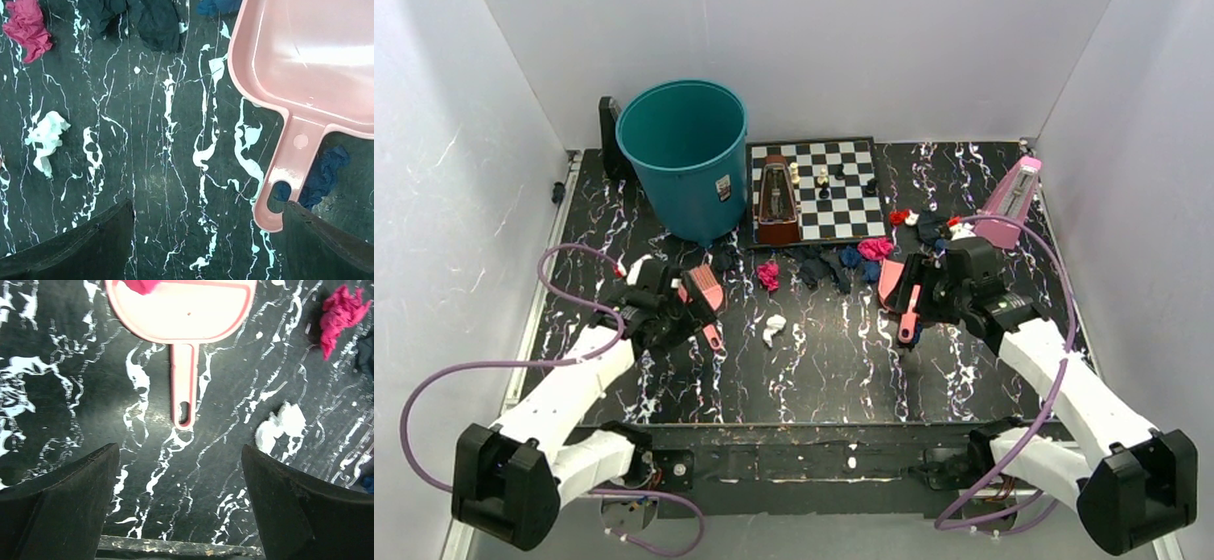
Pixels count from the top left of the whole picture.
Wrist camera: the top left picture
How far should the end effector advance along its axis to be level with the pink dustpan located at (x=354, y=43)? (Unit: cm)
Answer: 12 cm
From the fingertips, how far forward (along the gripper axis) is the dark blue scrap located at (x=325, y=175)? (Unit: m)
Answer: 0.06 m
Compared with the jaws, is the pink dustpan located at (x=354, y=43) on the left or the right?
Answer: Right
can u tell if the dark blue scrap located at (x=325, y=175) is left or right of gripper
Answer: Right
